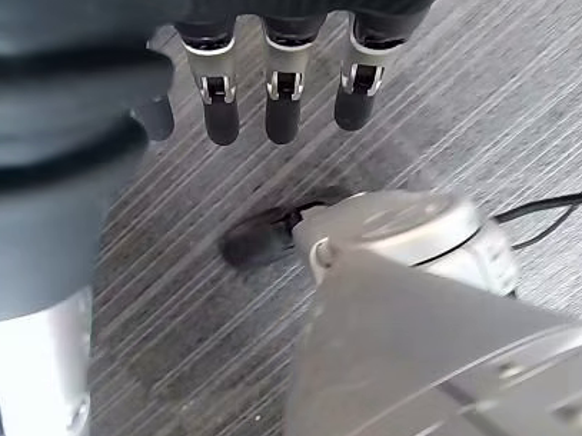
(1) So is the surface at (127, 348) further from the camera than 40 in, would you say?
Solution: No
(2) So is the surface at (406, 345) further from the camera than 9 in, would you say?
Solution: No
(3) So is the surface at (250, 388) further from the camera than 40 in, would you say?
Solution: No
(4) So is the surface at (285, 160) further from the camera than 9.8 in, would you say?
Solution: Yes
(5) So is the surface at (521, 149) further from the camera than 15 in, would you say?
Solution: Yes
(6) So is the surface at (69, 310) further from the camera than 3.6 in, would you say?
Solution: No
